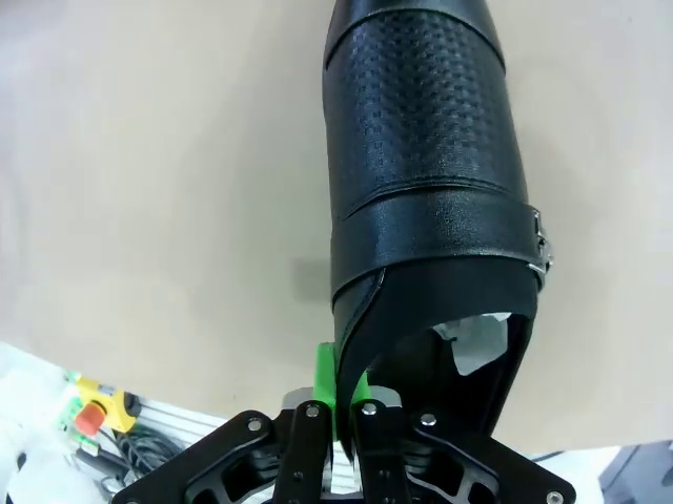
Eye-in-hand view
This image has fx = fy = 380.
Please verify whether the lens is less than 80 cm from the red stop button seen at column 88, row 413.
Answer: Yes.
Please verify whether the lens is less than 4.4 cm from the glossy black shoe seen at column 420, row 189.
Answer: No.
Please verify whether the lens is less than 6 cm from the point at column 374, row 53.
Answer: No.
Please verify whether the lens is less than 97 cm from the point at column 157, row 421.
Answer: Yes.
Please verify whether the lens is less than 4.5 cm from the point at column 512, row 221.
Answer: No.
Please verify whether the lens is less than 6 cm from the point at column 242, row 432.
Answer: No.
